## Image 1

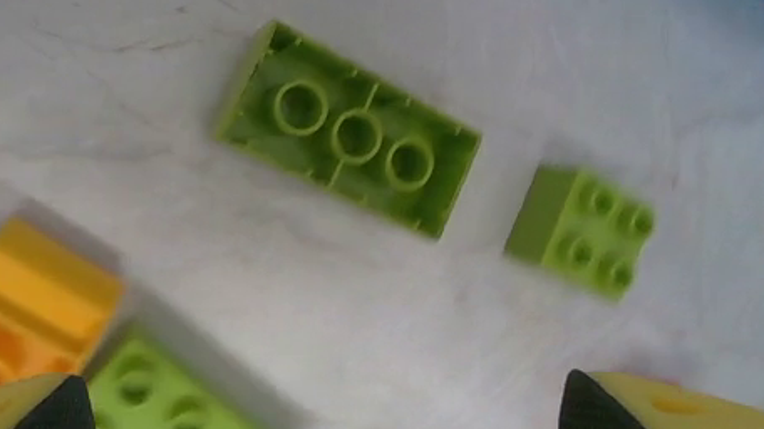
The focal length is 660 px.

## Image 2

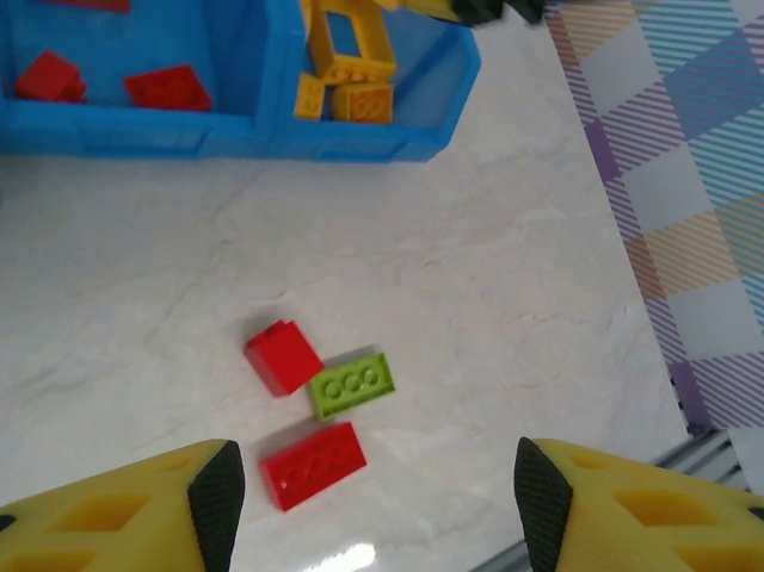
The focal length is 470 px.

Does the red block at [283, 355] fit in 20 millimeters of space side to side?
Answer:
no
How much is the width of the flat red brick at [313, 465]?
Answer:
Something like 35 millimeters.
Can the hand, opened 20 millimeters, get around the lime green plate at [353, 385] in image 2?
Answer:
no
